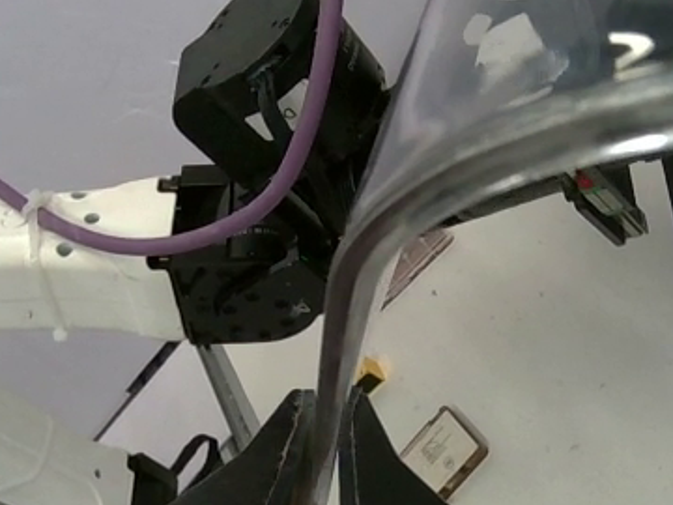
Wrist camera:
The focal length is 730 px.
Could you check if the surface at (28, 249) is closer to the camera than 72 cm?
yep
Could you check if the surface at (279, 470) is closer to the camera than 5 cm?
nope
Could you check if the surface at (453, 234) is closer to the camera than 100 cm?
yep
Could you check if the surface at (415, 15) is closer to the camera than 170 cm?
yep
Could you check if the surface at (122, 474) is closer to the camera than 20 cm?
nope
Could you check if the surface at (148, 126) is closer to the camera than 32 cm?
nope
